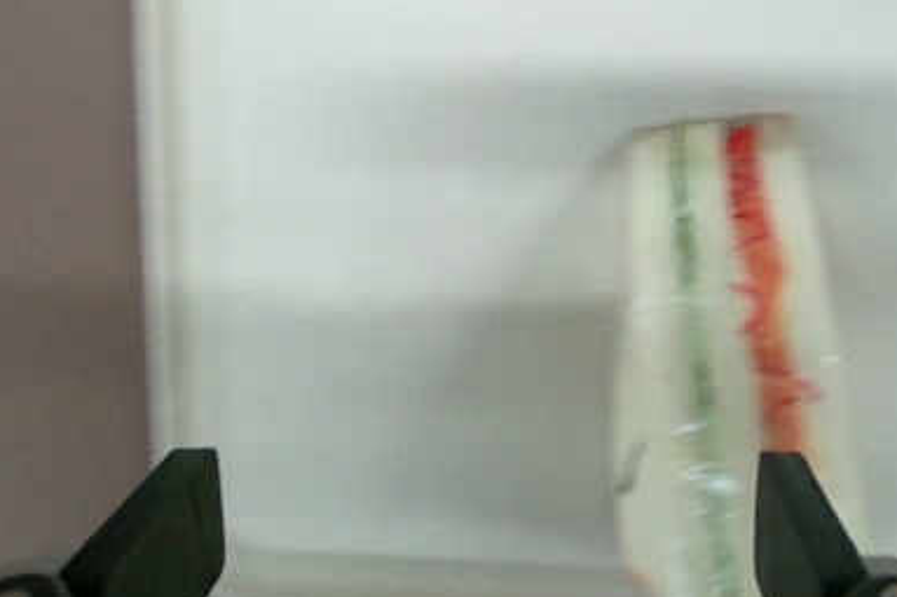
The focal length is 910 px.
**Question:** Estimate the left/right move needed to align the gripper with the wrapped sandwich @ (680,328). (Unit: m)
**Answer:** Maybe 0.043 m to the right.

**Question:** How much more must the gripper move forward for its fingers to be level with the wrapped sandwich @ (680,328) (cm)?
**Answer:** 7.7 cm.

